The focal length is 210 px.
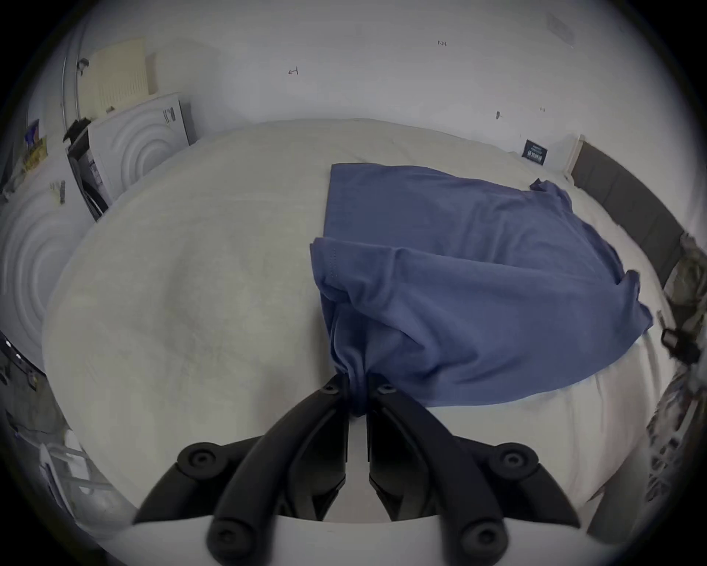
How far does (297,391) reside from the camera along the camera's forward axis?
0.11m

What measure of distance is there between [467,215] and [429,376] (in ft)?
0.66

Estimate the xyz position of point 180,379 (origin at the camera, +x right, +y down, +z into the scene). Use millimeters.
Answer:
(-125, 70, 108)

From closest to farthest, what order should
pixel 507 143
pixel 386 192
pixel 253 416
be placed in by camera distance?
pixel 253 416, pixel 386 192, pixel 507 143

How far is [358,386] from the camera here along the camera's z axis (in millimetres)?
101

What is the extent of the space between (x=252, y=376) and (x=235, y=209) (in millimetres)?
208

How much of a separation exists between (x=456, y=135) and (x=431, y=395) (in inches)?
44.40

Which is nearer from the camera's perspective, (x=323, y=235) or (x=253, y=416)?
(x=253, y=416)

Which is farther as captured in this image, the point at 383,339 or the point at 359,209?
the point at 359,209

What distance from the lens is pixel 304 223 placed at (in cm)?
20.9

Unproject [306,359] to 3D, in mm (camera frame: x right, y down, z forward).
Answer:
(-30, 49, 127)

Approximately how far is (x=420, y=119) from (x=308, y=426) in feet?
3.65

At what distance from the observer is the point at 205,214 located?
224 millimetres

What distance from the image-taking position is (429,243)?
0.19 metres

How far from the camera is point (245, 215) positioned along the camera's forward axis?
0.22 meters

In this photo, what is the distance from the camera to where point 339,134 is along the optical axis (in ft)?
1.50

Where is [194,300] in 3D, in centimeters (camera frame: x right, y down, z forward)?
(-13.7, 1.5, 14.7)

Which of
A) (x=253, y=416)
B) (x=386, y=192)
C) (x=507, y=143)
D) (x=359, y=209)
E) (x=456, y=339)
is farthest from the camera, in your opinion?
(x=507, y=143)

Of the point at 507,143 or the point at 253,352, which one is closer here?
the point at 253,352

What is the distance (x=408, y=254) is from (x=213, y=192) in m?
0.30

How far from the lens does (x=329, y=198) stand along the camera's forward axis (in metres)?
0.24

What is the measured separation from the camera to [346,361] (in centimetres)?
11.5

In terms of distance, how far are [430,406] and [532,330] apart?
11.6cm
